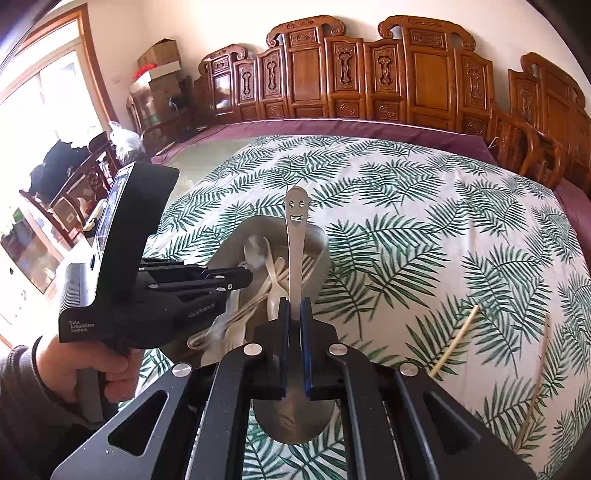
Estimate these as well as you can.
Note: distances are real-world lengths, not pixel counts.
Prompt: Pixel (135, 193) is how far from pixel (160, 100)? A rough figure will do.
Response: They're about 1.97 meters apart.

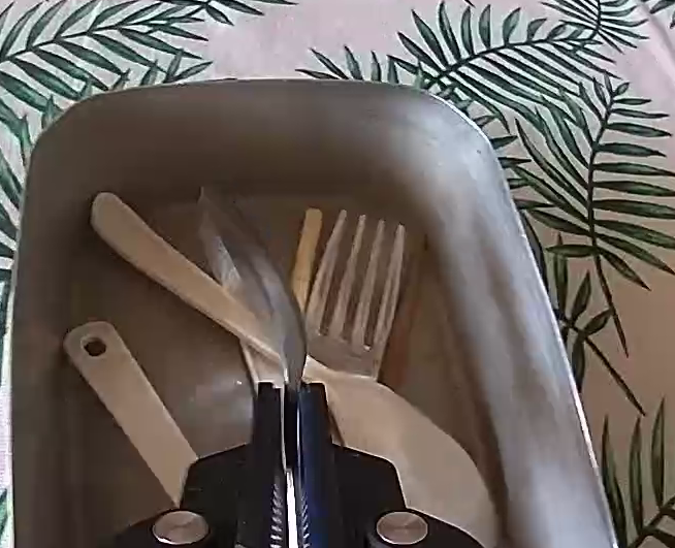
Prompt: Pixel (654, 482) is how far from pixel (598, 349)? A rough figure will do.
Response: They're about 0.05 meters apart.

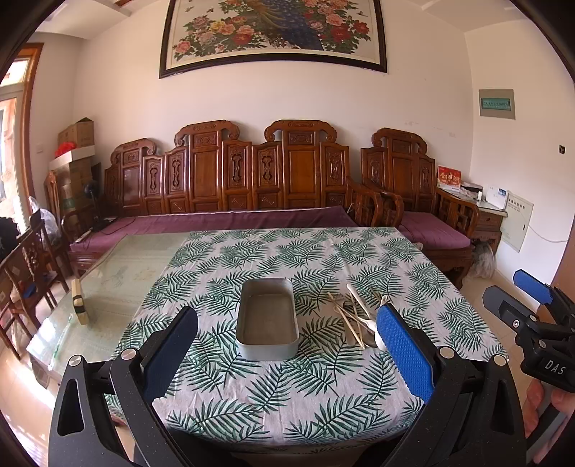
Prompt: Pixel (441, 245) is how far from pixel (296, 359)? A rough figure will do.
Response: They're about 1.13 meters apart.

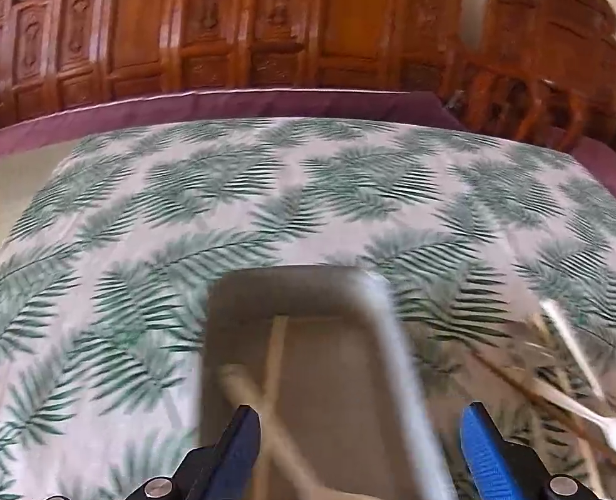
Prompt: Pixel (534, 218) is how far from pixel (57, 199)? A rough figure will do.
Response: They're about 0.63 meters apart.

